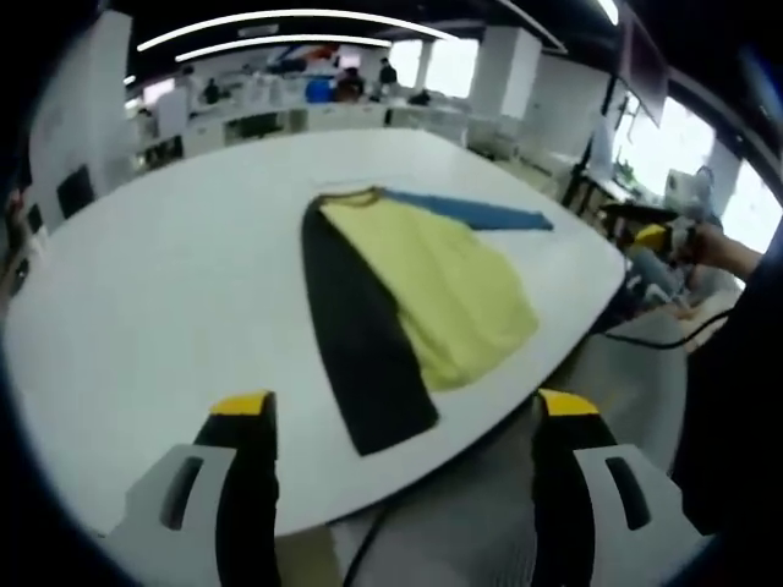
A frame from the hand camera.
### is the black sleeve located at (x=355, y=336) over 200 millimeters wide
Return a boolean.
false

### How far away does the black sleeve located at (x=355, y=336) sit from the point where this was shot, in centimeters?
Close to 28.2 centimeters.

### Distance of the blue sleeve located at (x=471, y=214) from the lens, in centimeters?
Close to 54.8 centimeters.

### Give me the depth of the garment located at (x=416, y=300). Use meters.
Roughly 0.326 meters from the viewpoint.

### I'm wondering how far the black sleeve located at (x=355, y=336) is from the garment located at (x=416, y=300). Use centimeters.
Roughly 9.1 centimeters in a straight line.

